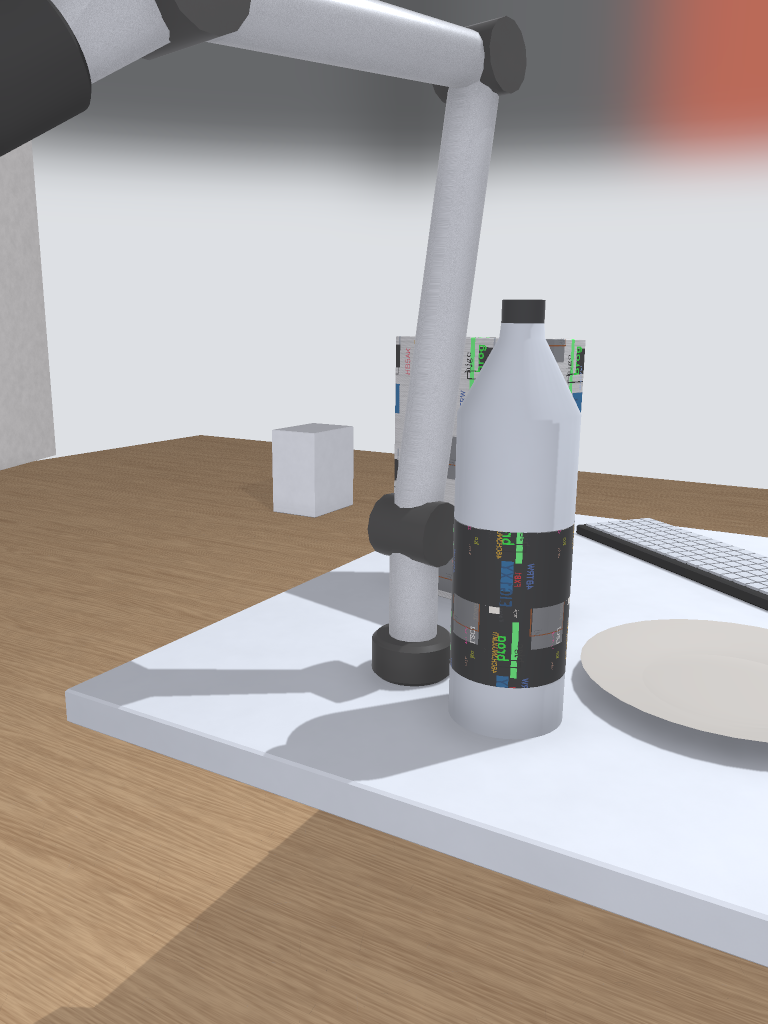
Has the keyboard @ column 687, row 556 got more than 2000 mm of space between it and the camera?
No
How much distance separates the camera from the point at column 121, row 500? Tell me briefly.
It's about 4449 mm away.
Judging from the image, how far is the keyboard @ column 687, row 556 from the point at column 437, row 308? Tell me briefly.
Around 547 mm.
